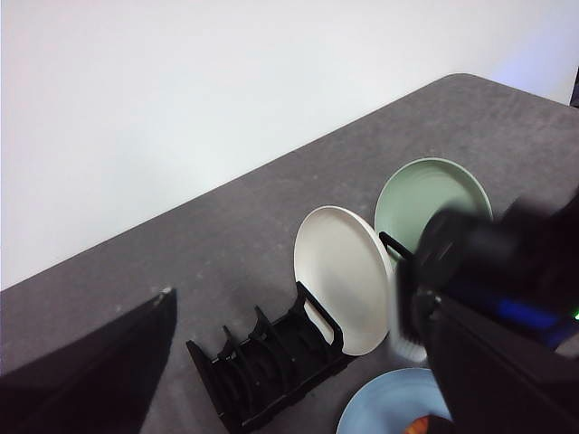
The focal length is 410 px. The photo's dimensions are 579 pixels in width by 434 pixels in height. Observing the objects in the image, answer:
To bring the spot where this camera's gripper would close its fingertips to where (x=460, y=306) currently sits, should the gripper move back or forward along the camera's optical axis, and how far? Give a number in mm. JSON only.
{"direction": "back", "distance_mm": 18}

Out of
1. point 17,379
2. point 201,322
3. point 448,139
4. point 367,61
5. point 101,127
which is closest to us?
point 17,379

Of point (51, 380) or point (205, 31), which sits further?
point (205, 31)

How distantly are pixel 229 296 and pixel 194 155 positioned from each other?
33.2cm

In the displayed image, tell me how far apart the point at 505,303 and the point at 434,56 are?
101.0 cm

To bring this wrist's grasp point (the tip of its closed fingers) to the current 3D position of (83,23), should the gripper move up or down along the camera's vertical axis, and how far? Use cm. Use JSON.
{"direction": "up", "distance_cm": 33.2}

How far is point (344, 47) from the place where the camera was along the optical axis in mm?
919

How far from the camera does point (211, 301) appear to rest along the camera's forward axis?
694 millimetres

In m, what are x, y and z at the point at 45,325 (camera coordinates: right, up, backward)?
(-0.432, -0.187, -0.712)

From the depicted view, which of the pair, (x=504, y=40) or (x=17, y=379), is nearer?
(x=17, y=379)

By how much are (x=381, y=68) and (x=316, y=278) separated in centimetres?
62.9

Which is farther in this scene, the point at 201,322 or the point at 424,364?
the point at 201,322

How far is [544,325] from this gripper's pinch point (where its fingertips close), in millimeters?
148

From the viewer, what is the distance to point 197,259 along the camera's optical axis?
0.776 metres

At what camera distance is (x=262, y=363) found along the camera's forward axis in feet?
1.878

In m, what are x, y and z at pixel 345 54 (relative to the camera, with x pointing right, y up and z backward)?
(0.110, 0.368, -0.931)

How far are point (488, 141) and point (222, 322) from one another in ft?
2.165

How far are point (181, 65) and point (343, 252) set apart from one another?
47.0 centimetres

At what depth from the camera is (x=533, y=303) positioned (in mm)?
208

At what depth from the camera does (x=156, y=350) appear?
0.113m

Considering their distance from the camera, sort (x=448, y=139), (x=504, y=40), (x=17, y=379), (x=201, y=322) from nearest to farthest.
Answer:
(x=17, y=379) < (x=201, y=322) < (x=448, y=139) < (x=504, y=40)

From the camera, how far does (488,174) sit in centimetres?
80.2

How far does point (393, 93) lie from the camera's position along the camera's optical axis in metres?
1.071

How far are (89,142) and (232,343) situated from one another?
45.3 cm

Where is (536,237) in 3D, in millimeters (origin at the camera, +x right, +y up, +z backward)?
(126, -10, -216)

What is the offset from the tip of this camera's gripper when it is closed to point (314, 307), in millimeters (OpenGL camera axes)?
(26, -103, -457)

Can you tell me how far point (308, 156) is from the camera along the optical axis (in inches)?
37.95
